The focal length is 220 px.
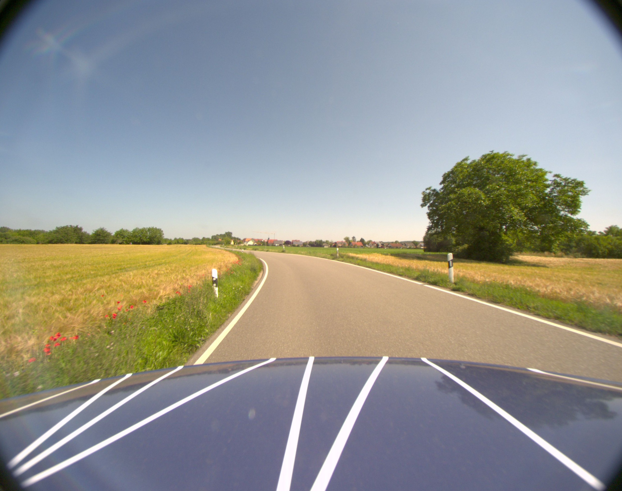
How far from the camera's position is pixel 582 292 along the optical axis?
27.5ft

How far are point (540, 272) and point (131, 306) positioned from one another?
82.4ft

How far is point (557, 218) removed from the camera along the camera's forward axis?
24.0 metres

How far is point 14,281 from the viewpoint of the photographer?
1019cm

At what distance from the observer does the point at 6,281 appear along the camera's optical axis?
32.4 ft

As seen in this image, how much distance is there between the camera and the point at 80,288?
8365 mm

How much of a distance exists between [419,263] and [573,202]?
17.9 metres

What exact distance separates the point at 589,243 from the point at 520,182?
98.1ft

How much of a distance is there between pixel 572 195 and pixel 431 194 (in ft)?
47.9

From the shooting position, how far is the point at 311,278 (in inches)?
408

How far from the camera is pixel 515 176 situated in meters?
25.5

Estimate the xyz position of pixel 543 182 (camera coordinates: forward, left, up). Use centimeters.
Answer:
(2575, -2722, 773)

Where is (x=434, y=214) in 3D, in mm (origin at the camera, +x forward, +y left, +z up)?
(36545, -20547, 5531)

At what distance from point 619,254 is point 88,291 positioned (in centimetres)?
7308

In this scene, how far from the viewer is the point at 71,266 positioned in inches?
628

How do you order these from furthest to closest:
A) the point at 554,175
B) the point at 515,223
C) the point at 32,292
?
the point at 515,223, the point at 554,175, the point at 32,292

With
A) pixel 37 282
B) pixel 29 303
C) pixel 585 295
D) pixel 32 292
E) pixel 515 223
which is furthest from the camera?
pixel 515 223

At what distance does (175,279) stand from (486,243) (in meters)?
35.4

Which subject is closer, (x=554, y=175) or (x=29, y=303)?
(x=29, y=303)

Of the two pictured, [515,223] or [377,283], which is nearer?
[377,283]

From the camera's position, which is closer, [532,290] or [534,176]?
[532,290]

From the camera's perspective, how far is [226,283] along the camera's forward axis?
28.9ft

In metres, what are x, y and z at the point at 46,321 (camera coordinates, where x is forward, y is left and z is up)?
(5.19, 6.32, -1.74)
